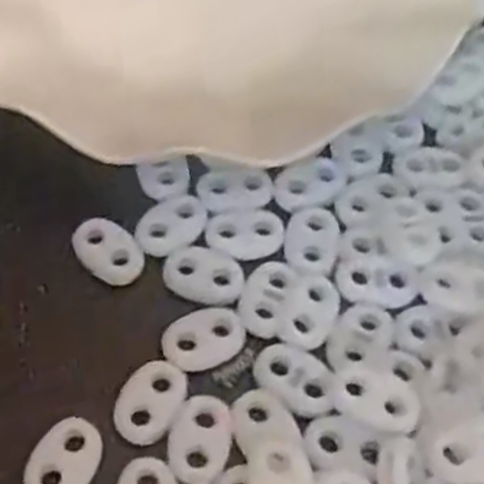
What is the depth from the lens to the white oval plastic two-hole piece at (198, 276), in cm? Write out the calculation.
Edge pixels: (162, 277), (244, 277)
Actual span across the view ≈ 2.3 cm
Span in the image = 244 − 162 = 82 px
Focal length ≈ 850 px
Distance from the camera = focal length × actual span / span in the image = 850 × 2.3 / 82 = 23.8 cm
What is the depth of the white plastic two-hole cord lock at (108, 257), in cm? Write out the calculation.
Edge pixels: (79, 225), (137, 279)
Actual span across the view ≈ 2.2 cm
Span in the image = √((137 − 79)² + (279 − 225)²) = 79 px
Distance from the camera = focal length × actual span / span in the image = 850 × 2.2 / 79 = 23.7 cm
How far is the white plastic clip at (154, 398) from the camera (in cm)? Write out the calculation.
Edge pixels: (170, 363), (127, 442)
Actual span across the view ≈ 2.3 cm
Span in the image = √((170 − 127)² + (442 − 363)²) = 90 px
Distance from the camera = focal length × actual span / span in the image = 850 × 2.3 / 90 = 21.7 cm
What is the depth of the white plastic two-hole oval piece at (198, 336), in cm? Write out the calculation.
Edge pixels: (161, 340), (245, 340)
Actual span across the view ≈ 2.2 cm
Span in the image = 245 − 161 = 84 px
Distance from the camera = focal length × actual span / span in the image = 850 × 2.2 / 84 = 22.3 cm
